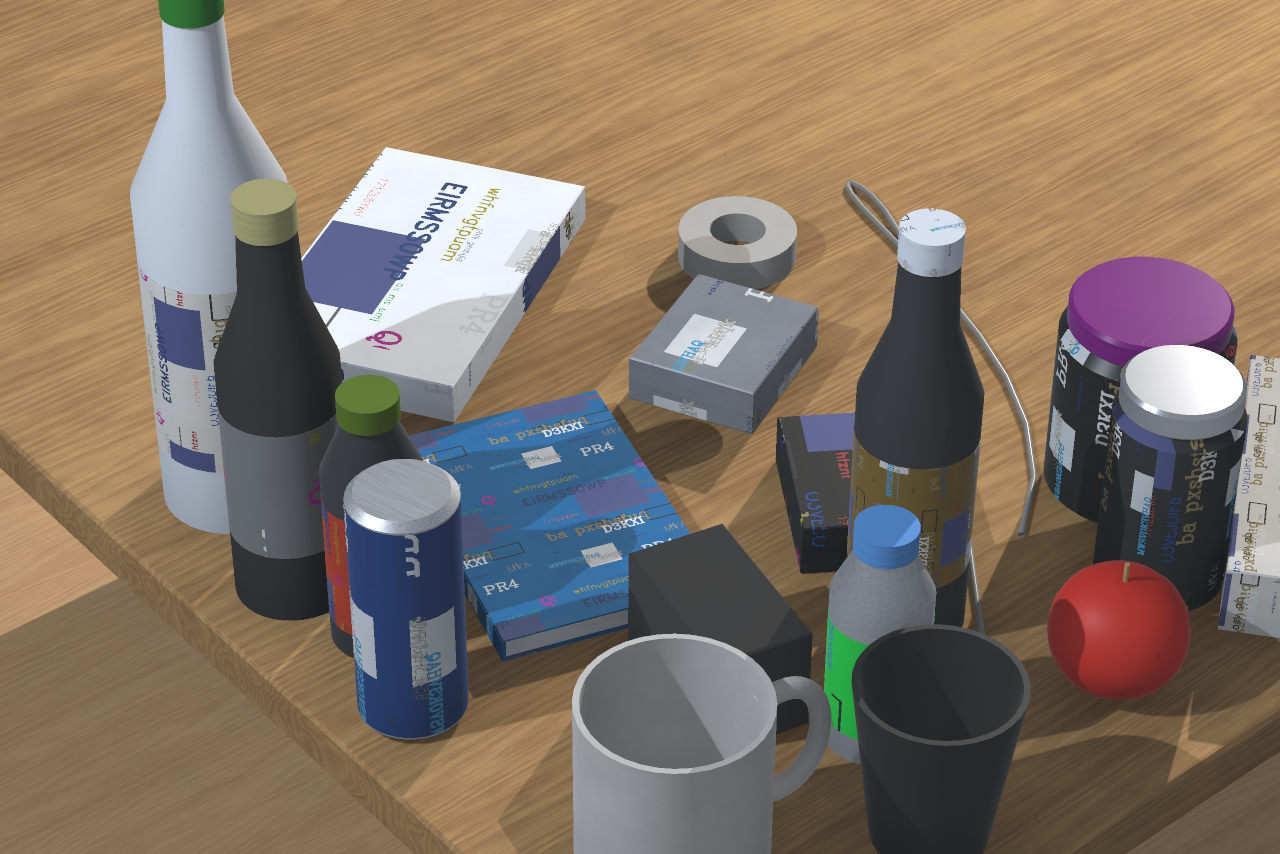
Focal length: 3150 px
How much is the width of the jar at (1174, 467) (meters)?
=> 0.06 m
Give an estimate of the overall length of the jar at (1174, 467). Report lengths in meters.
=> 0.11 m
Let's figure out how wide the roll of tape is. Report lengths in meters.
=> 0.07 m
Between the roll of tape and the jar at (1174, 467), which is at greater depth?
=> the roll of tape
